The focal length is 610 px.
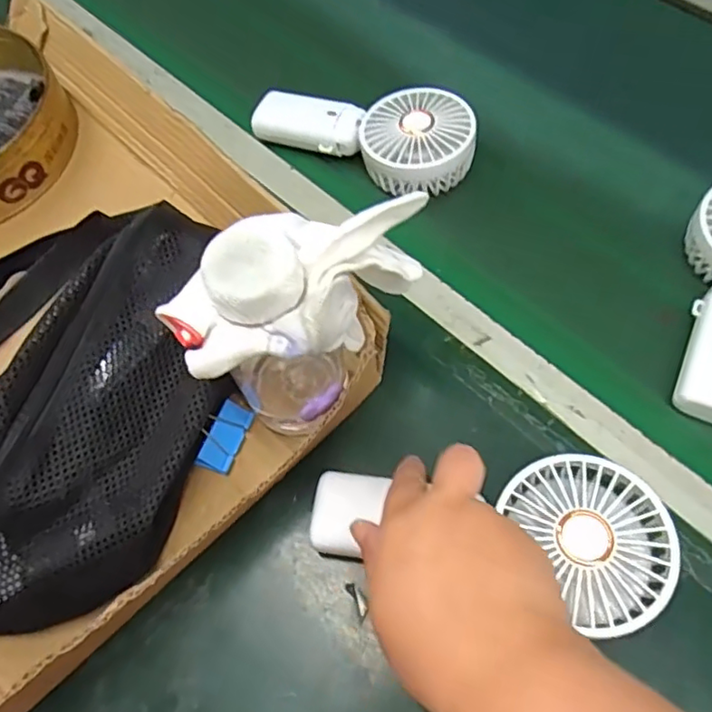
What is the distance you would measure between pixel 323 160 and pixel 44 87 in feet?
0.73

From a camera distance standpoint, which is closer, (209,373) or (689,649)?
(209,373)

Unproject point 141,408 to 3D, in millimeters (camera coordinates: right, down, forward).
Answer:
(-125, 31, 353)

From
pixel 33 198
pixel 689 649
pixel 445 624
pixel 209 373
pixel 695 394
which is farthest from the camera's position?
pixel 33 198

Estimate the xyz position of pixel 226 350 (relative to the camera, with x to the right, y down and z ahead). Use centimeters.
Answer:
(-5.8, -0.3, 27.0)

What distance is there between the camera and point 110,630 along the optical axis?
33.9 centimetres

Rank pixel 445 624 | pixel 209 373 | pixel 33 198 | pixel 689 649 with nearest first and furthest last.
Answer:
pixel 445 624
pixel 209 373
pixel 689 649
pixel 33 198

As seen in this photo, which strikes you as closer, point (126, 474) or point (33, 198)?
point (126, 474)

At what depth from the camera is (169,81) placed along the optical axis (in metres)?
0.56

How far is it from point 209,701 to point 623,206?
1.450 feet

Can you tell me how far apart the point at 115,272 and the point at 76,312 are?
0.03 meters

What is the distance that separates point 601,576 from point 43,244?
42.5 centimetres

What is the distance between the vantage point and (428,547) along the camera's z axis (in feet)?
0.84

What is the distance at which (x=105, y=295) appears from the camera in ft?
1.18

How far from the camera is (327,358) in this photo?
367 millimetres

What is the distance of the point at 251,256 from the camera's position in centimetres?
25.9

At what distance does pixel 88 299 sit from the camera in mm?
356

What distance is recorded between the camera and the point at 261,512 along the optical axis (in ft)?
1.19

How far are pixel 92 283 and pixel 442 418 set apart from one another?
0.23m

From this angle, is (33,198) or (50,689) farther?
(33,198)

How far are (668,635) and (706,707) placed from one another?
3.5 centimetres

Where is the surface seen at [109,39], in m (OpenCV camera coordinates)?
(-0.236, -0.302, 0.579)

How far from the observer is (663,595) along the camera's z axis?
289 mm
